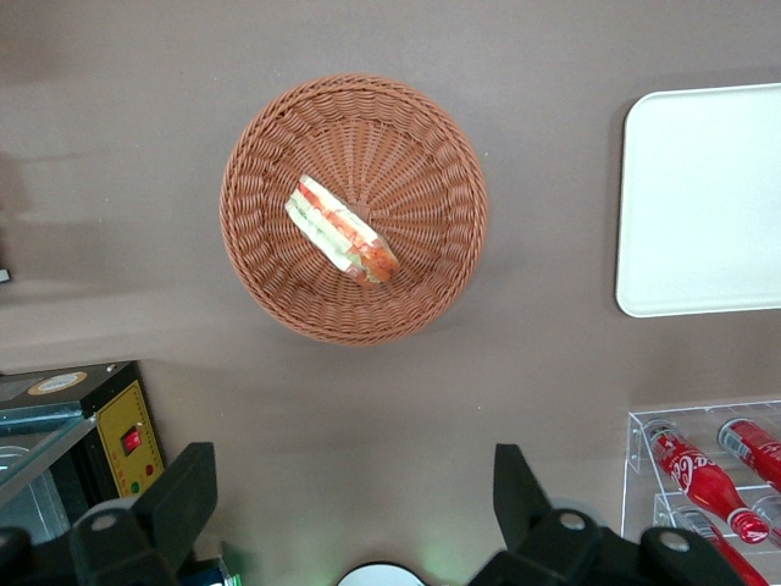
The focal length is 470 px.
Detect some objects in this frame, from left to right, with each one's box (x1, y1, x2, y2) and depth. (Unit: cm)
black and yellow machine: [0, 361, 164, 542], 48.9 cm
clear plastic bin: [0, 446, 70, 544], 52.4 cm
brown wicker basket: [221, 74, 487, 345], 54.0 cm
wrapped sandwich: [286, 175, 399, 288], 45.1 cm
white tray: [616, 83, 781, 317], 57.3 cm
clear plastic bin: [622, 400, 781, 585], 67.5 cm
red soda bottle: [644, 420, 769, 543], 53.2 cm
red soda bottle: [718, 419, 781, 491], 61.2 cm

